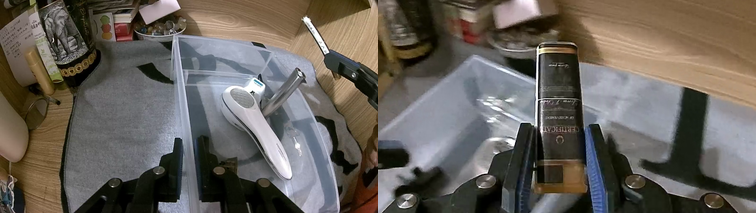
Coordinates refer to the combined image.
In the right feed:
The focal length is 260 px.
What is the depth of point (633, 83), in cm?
34.8
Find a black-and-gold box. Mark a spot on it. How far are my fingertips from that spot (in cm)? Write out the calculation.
Where the fingertips would meet: at (558, 140), depth ≈ 12.9 cm
Black-and-gold box: at (558, 114), depth ≈ 12.2 cm
Forward = object depth - fingertip depth = 12.2 - 12.9 = -0.7 cm
Right of the fingertips ≈ 0.0 cm
Down from the fingertips ≈ -1.5 cm
Distance = √(forward² + right² + down²) = √((-0.7)² + 0.0² + (-1.5)²) = 1.7 cm
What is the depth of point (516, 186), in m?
0.08
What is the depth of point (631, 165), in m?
0.25
